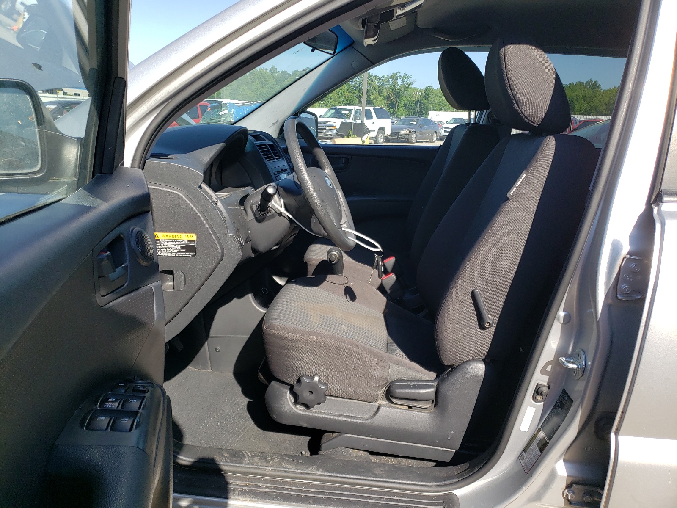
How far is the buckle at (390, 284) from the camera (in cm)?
167.3
